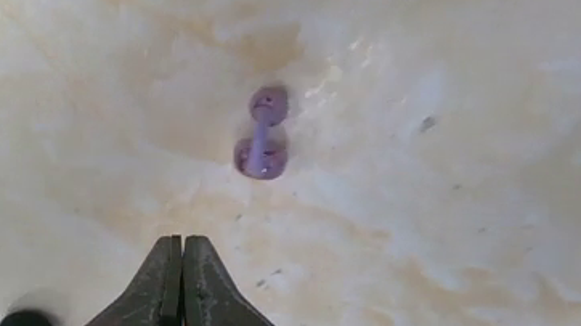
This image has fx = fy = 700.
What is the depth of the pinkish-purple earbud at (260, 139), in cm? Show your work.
Physical size ≈ 3.2 cm
Edges: (260, 179), (262, 89)
Size in pixels = sqrt((262 - 260)^2 + (179 - 89)^2) = 90 px
Distance from the camera = focal length * physical size / size in pixels = 700 * 3.2 / 90 = 24.9 cm
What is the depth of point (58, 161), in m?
0.249
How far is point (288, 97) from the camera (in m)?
0.231
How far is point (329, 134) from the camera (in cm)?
23.5
